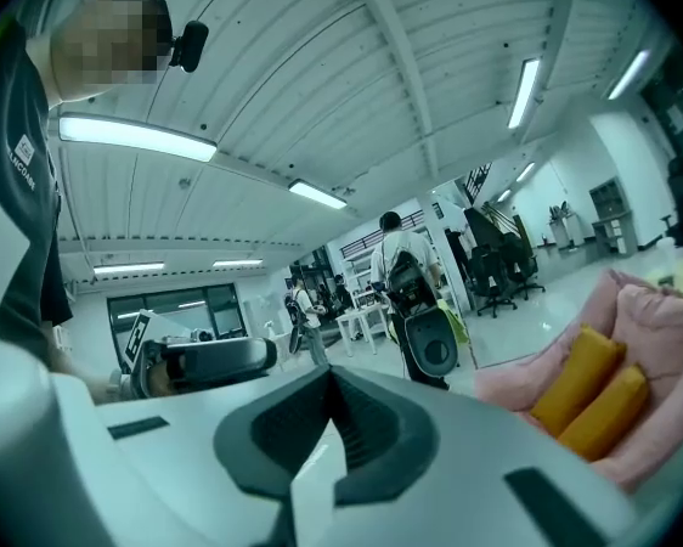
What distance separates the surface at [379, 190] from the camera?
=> around 3.37m
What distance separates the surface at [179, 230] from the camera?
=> around 2.27m
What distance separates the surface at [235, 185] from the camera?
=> around 2.01m
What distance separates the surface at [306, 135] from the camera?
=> around 1.76m
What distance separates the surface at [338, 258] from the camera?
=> around 4.23m
